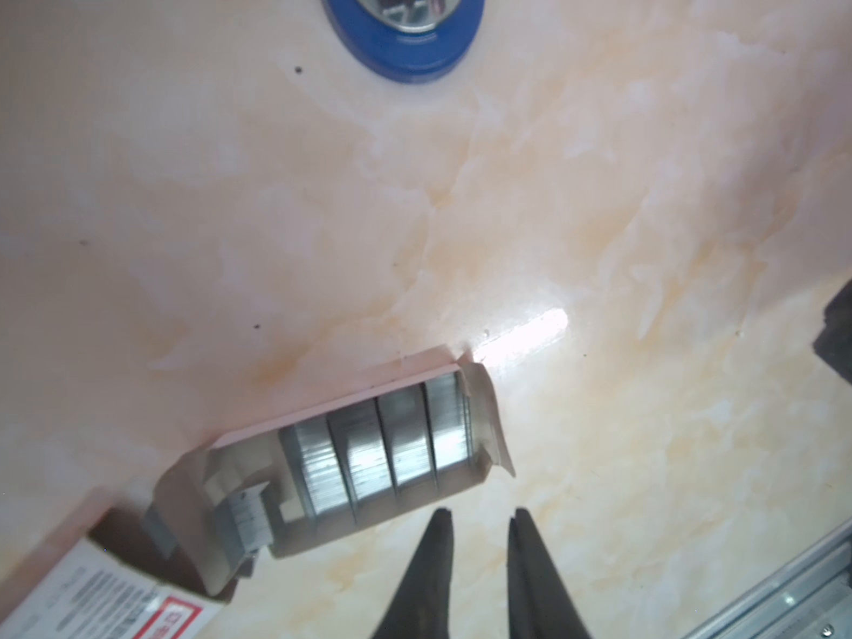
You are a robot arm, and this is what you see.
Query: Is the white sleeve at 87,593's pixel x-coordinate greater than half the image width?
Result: No.
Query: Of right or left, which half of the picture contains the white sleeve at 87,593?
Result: Left.
